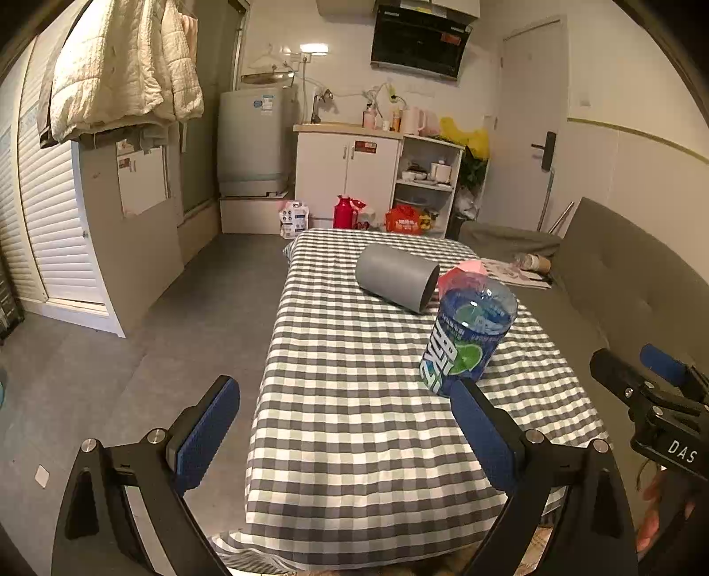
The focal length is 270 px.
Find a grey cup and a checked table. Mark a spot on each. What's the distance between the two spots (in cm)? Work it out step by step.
Grey cup: pixel (397, 277), depth ≈ 34.0 cm
Checked table: pixel (355, 399), depth ≈ 24.2 cm
Gap across the image ≈ 13.5 cm
Depth gap = 34.0 − 24.2 = 9.8 cm
Straight-line distance = √(gap across the image² + depth gap²) = √(13.5² + 9.8²) = 16.7 cm
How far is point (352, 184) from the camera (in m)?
1.812
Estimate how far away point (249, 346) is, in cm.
97.4
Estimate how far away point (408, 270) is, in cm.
33.5
